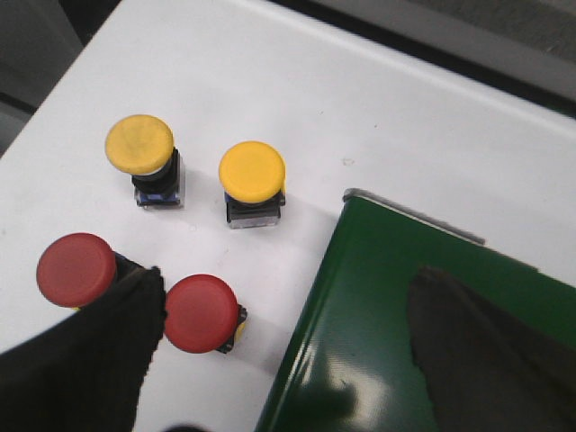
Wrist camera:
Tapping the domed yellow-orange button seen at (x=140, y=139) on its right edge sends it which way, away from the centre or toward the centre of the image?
Away from the centre.
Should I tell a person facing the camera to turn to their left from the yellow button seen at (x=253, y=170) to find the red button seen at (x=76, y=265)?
No.
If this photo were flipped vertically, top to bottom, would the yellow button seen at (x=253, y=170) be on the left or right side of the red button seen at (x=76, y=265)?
Right.
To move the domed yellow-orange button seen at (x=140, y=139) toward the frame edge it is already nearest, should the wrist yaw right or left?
Right.
